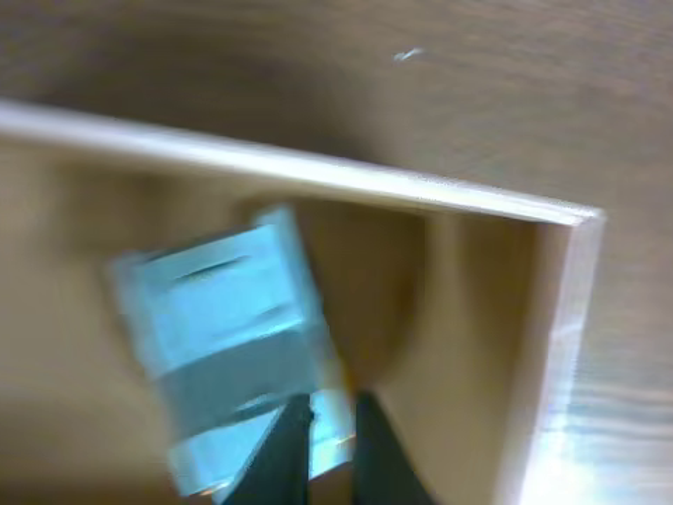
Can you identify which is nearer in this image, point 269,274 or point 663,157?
point 269,274

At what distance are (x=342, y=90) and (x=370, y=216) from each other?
0.06 meters

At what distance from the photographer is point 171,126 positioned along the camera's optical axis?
0.604ft

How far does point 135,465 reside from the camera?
0.631 feet

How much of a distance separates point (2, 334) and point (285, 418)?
15.9 cm

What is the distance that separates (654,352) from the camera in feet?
0.81

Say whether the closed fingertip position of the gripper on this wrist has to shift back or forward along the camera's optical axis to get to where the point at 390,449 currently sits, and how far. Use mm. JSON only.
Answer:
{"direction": "back", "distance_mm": 26}

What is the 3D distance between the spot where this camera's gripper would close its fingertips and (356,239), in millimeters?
116

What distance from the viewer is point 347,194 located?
0.657 feet

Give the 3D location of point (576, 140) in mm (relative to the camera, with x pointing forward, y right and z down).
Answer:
(226, 118, -55)

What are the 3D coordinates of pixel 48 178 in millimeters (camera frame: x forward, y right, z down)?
(175, -114, -29)

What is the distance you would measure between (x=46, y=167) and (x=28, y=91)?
0.03 m

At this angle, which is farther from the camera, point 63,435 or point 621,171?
point 621,171

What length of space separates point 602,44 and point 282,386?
0.736 feet

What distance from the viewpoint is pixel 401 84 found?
0.668ft

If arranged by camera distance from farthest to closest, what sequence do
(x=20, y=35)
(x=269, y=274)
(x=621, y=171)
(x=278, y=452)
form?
1. (x=621, y=171)
2. (x=20, y=35)
3. (x=269, y=274)
4. (x=278, y=452)

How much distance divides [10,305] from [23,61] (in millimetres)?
96

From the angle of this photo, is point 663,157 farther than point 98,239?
Yes

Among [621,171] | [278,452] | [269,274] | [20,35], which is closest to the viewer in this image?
[278,452]

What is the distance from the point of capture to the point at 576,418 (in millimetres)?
242

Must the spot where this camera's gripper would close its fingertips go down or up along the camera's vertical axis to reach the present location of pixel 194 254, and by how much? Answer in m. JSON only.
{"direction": "up", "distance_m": 0.034}

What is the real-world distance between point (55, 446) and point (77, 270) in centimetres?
7.5

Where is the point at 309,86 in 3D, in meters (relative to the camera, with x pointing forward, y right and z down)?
(0.195, -0.012, -0.071)

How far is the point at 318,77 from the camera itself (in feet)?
0.64

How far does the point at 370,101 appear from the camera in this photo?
0.661 ft

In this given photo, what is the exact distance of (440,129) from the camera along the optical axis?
0.21m

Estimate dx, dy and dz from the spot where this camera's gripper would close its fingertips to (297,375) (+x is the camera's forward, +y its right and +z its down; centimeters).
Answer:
(2.4, -0.6, -0.2)
